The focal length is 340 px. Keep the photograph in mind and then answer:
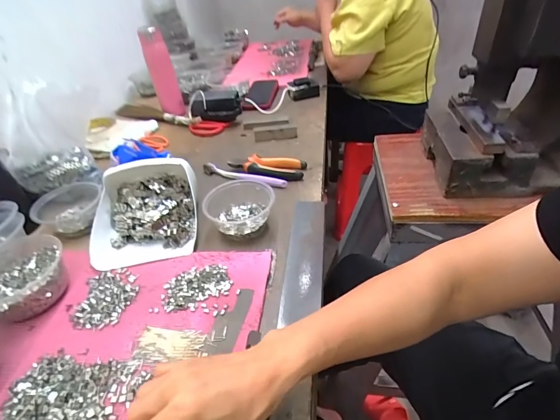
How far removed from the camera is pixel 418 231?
23.19 inches

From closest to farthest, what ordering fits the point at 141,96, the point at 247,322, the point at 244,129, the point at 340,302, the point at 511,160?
the point at 340,302 < the point at 247,322 < the point at 511,160 < the point at 244,129 < the point at 141,96

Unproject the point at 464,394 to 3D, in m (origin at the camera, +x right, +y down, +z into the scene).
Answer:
(0.266, 0.266, 0.487)

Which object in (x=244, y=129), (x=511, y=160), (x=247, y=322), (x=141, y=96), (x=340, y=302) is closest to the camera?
(x=340, y=302)

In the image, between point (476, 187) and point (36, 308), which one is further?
point (476, 187)

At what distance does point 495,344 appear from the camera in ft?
1.622

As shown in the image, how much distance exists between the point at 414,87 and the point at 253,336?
40.02 inches

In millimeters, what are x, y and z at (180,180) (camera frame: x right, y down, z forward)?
(-168, -50, 574)

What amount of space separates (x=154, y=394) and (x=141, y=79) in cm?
101.5

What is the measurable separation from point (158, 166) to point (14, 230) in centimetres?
22.8

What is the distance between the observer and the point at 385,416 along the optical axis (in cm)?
90.1

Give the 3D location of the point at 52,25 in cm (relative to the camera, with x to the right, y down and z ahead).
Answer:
(-61.7, -50.0, 92.0)

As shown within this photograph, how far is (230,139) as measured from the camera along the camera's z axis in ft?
2.565

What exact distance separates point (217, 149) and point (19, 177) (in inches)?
14.20

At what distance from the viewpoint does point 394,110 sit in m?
1.148

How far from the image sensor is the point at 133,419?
260 millimetres

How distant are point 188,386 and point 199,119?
0.708 meters

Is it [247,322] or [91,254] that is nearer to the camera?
[247,322]

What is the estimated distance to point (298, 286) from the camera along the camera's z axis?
430 millimetres

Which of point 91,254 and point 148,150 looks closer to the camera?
point 91,254

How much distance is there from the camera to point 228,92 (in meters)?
0.926

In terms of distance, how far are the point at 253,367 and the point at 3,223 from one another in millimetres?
458

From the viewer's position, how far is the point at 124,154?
0.623 metres
